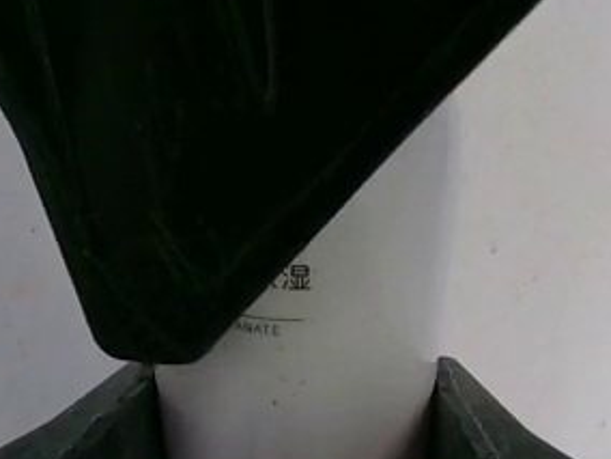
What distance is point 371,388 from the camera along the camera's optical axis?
0.372 ft

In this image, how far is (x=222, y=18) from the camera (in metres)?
0.070

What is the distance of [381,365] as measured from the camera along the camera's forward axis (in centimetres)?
11.3

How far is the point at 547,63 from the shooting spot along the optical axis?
0.308 metres

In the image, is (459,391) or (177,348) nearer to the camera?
(177,348)

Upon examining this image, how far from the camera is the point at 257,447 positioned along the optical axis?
0.115 m

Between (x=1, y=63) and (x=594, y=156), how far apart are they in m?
0.278

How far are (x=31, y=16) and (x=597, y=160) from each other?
27.7 centimetres

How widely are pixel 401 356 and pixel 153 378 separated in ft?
0.129

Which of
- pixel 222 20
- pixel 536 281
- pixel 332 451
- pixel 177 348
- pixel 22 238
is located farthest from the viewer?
pixel 536 281

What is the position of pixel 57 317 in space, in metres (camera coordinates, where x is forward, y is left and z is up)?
(0.266, 0.078, -0.028)

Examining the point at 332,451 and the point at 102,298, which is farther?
the point at 332,451

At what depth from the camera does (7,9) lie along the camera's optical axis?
0.071 metres

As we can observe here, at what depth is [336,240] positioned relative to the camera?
10.1cm

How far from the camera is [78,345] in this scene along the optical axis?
10.57 inches

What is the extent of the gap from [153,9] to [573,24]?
0.269m

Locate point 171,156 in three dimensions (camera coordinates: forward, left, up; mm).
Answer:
(78, 12, 7)

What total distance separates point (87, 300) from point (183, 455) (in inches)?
1.70

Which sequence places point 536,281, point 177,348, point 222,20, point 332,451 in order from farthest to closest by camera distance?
point 536,281 > point 332,451 > point 177,348 > point 222,20

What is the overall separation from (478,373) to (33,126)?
254mm

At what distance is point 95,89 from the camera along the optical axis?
0.076 metres

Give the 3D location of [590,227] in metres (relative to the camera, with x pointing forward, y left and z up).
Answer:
(0.316, -0.108, 0.001)

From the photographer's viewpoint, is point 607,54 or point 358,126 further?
point 607,54
